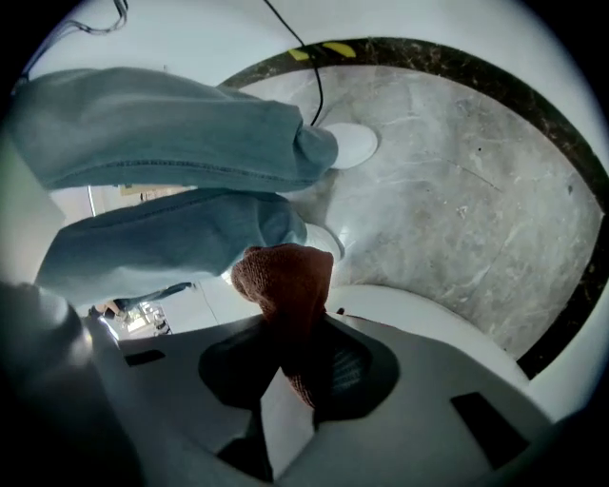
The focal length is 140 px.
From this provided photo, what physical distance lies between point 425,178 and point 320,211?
26.4cm

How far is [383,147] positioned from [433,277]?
0.310m

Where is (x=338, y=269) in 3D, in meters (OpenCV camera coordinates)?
(0.095, 0.079, 0.399)

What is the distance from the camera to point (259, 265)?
0.088 meters

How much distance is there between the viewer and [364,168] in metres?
0.293

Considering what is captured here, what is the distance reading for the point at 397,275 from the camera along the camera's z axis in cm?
30.7

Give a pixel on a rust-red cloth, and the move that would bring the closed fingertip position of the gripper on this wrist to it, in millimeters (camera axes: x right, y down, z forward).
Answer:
(284,281), offset (-5, -29, -20)

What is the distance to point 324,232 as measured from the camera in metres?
0.375

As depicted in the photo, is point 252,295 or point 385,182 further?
point 385,182

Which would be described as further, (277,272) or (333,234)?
(333,234)

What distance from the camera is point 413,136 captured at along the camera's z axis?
21.3cm

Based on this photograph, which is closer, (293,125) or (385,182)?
(293,125)

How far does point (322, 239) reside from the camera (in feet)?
1.201

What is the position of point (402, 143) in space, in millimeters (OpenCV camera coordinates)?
(203, -208, 231)

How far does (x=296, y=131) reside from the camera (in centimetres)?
22.2

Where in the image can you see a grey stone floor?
(458,189)

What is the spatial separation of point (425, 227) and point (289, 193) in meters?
0.372

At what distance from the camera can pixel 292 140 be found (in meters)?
0.225

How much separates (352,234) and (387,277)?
0.139 meters
